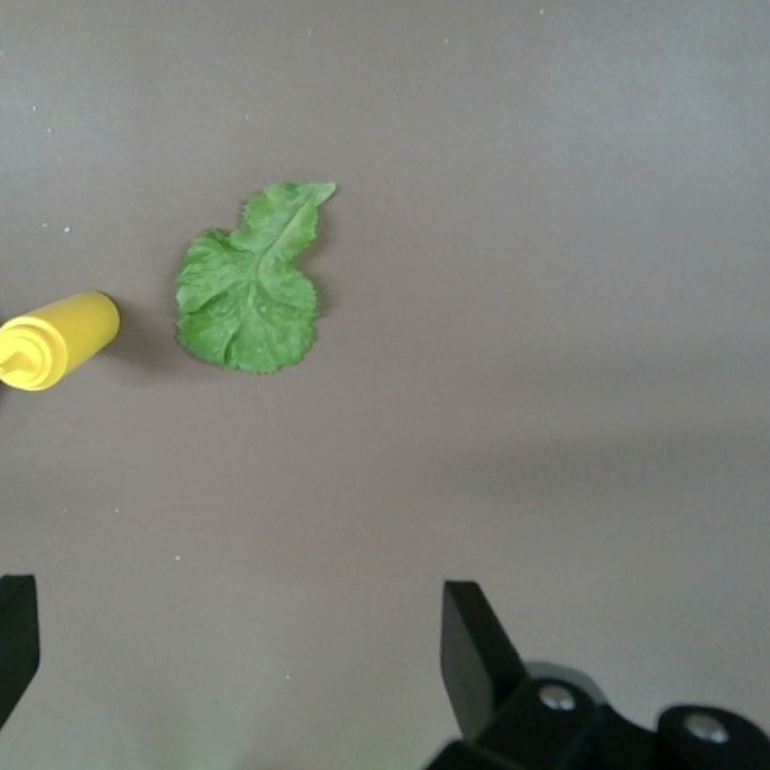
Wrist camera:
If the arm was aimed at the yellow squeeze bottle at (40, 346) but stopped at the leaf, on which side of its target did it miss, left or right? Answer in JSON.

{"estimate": "right"}

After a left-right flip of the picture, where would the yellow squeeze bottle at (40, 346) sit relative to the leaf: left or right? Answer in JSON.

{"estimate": "right"}

